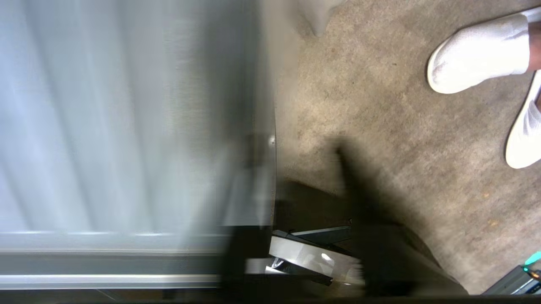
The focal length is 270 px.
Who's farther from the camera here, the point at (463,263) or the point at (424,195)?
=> point at (463,263)
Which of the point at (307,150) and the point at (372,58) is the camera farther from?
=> point at (307,150)
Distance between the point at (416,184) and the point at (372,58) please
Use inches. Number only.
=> 13.2
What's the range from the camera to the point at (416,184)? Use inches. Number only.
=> 26.0
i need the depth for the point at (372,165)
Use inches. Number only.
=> 24.9
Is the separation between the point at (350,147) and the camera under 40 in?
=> yes
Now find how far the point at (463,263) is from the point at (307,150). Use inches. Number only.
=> 24.4
